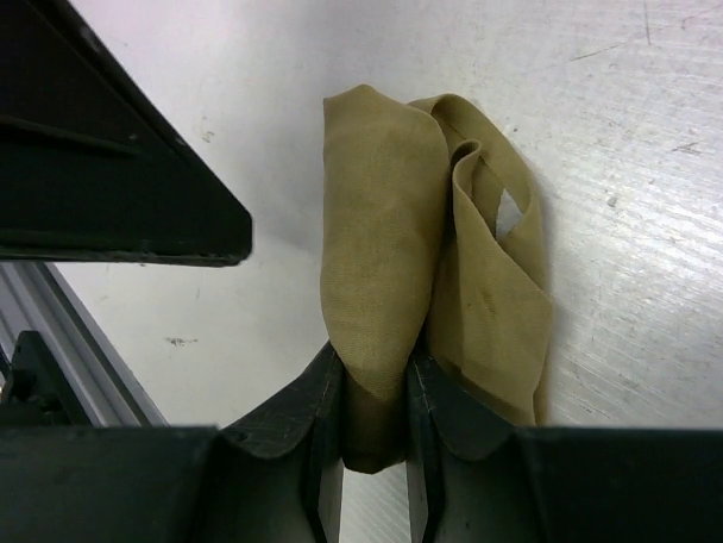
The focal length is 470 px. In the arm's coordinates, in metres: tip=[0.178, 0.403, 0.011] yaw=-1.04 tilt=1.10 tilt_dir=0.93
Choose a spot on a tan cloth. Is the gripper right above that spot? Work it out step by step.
Tan cloth: at (419, 173)
Where the gripper would land: (394, 342)
Offset right in the image ≈ 0.027 m
Offset up in the image ≈ 0.047 m
Image right, in the arm's axes = (cos(yaw), sin(yaw)) = (cos(-1.04), sin(-1.04)) = (0.506, -0.862)
Image up, in the arm's axes = (-sin(yaw), cos(yaw)) = (0.862, 0.506)
Move = offset right · image right + offset up · image up = 0.027 · (0.506, -0.862) + 0.047 · (0.862, 0.506) = (0.054, 0.001) m
New position = tip + move = (0.178, 0.403) + (0.054, 0.001) = (0.232, 0.404) m
Distance to move = √(0.054² + 0.001²) = 0.054 m
Lined up (within 0.02 m)? 0.054 ≥ 0.02, so no
